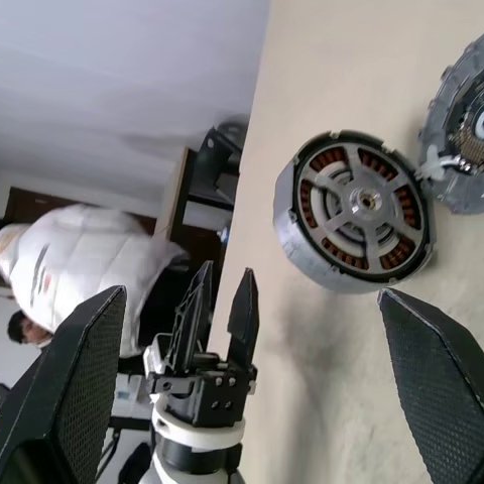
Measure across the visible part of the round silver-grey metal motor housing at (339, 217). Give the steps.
True size ≈ 7.9 cm
Opposite edges: (282, 246), (416, 180)
Size in the image = sqrt((416 - 282)^2 + (246 - 180)^2) = 149 px
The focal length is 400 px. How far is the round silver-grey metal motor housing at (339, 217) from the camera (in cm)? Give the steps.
Distance = focal length * true size / size in the image = 400 * 7.9 / 149 = 21.2 cm
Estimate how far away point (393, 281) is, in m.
0.192
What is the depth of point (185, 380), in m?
0.254
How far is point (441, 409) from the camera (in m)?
0.075
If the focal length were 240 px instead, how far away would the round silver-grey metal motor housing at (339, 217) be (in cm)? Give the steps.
Distance = focal length * true size / size in the image = 240 * 7.9 / 149 = 12.7 cm
